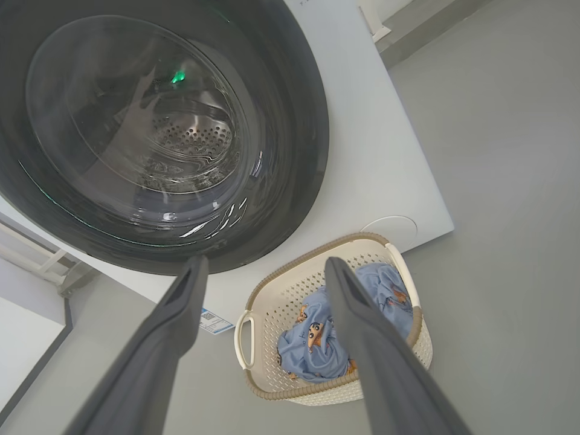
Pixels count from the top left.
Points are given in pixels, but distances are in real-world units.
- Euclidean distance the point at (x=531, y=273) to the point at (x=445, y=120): 47 cm
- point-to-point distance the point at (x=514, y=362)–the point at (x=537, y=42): 79 cm
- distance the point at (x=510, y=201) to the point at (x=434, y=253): 16 cm
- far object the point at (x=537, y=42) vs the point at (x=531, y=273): the point at (x=537, y=42)
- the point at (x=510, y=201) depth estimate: 56 cm
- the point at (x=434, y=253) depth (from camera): 58 cm
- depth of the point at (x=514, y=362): 41 cm
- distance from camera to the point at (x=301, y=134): 37 cm
